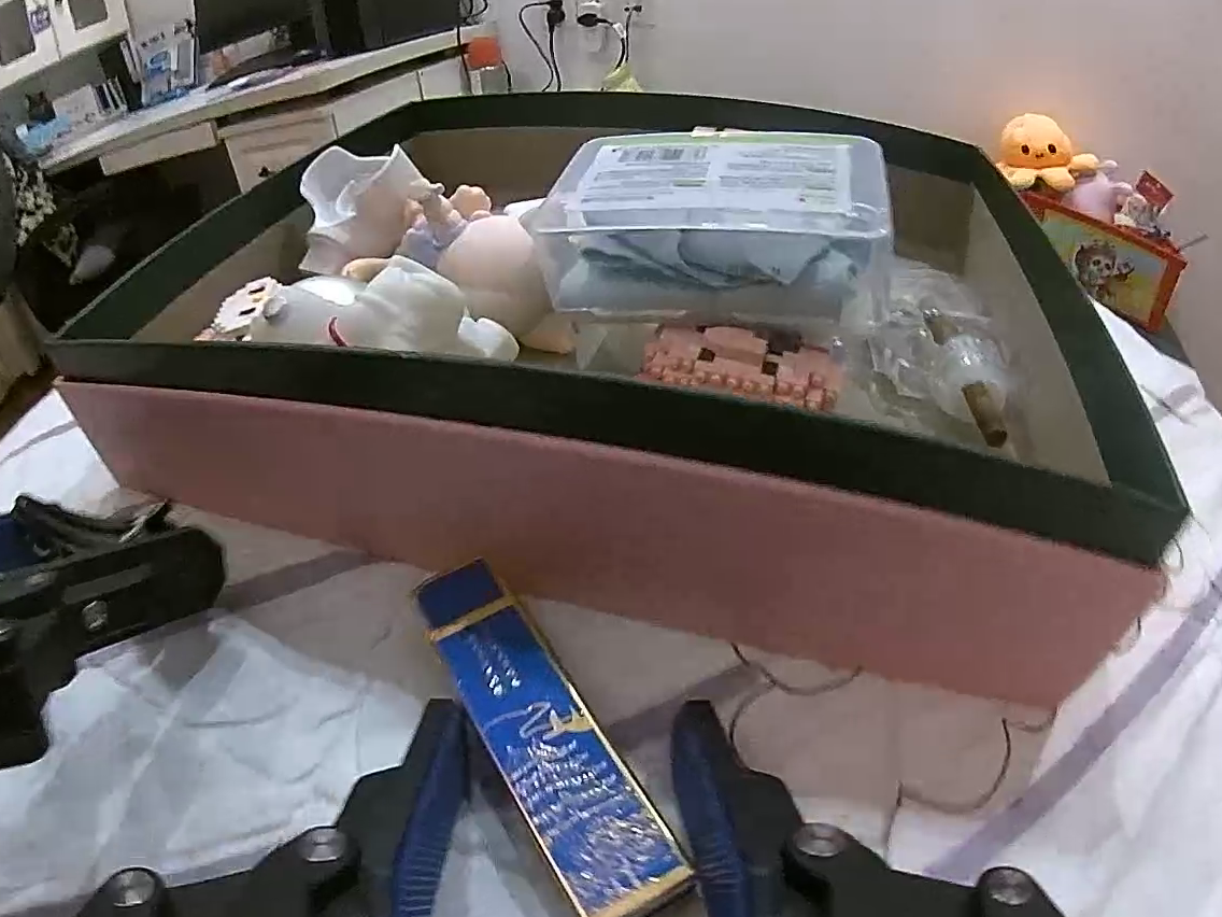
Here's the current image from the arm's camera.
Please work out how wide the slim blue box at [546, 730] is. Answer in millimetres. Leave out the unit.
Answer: 19
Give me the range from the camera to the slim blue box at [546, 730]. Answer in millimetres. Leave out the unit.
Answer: 113
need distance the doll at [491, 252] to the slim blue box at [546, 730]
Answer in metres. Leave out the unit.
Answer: 0.135
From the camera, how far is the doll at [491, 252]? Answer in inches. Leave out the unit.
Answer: 7.0
